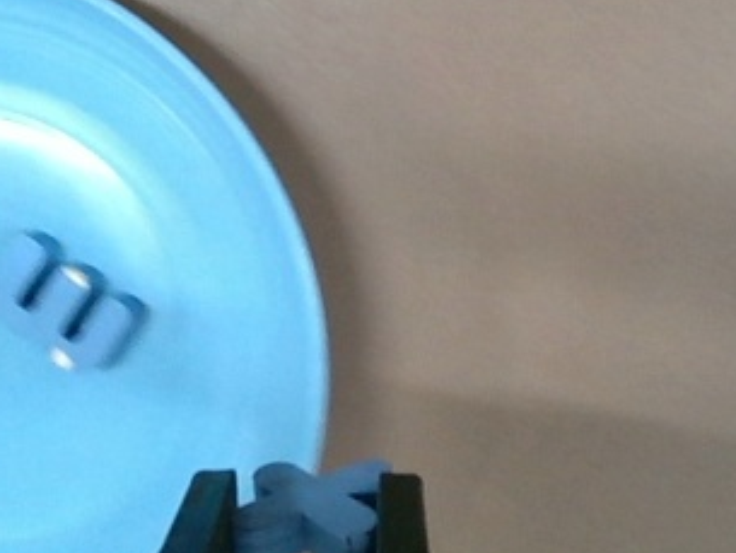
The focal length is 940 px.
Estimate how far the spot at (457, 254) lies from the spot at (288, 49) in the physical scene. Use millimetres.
About 67 millimetres.
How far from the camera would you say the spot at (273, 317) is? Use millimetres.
About 230 millimetres.
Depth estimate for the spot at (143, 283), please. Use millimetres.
About 243 millimetres.
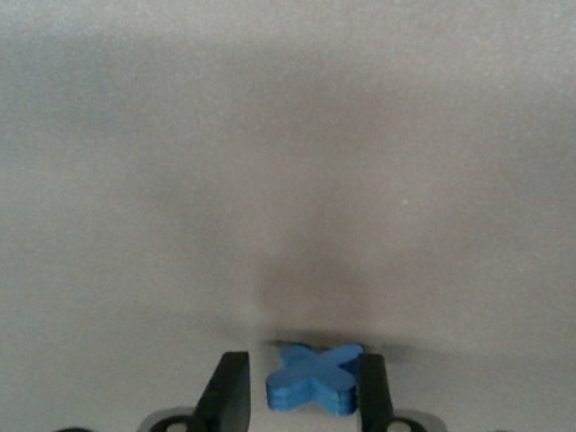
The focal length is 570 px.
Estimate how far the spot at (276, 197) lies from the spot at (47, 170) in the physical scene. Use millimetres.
About 65 millimetres.
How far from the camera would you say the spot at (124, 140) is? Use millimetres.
About 157 millimetres.
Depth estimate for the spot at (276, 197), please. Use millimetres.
About 154 millimetres.
